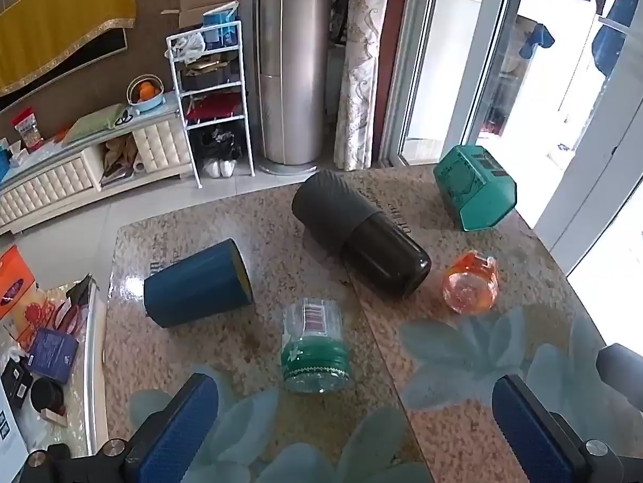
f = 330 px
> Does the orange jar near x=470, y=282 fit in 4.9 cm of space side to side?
No
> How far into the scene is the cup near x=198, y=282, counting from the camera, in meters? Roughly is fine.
Its depth is about 0.31 m.
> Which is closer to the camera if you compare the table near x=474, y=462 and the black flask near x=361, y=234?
The nearer one is the table.
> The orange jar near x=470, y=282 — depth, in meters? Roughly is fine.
Somewhere near 0.35 m.
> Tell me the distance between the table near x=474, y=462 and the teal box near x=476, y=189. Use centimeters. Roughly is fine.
About 33 cm apart.
